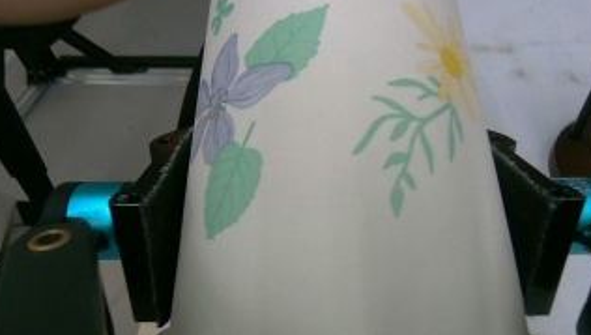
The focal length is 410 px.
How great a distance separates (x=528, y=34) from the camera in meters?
0.360

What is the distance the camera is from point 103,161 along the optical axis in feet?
4.234

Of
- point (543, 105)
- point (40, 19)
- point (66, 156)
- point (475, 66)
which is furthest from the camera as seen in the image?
point (66, 156)

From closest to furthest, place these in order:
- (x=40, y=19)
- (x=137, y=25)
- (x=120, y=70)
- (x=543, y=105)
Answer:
(x=543, y=105) → (x=40, y=19) → (x=120, y=70) → (x=137, y=25)

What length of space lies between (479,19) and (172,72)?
1.417m

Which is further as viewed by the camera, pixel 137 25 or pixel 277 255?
pixel 137 25

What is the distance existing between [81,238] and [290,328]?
1.54 inches

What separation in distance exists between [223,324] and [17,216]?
52.7 centimetres

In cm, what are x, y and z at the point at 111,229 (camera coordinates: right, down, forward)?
(-3.4, 1.1, 7.5)

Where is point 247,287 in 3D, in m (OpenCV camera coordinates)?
(-0.007, 0.019, 0.063)

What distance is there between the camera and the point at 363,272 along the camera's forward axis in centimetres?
6.0

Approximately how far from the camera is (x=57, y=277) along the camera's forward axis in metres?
0.061

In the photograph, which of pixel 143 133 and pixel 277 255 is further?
pixel 143 133

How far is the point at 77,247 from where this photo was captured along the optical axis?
0.067 meters

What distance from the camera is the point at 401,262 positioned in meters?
0.061

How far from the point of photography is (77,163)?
1.295m

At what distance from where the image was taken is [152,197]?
76mm

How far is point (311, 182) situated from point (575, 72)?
34.5cm

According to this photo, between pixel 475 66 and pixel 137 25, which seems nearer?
pixel 475 66

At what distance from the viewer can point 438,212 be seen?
0.211 feet

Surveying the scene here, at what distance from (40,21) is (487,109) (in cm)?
38.4

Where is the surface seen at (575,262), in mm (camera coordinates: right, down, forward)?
(147, 50, 212)

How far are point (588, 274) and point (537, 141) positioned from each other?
99 mm
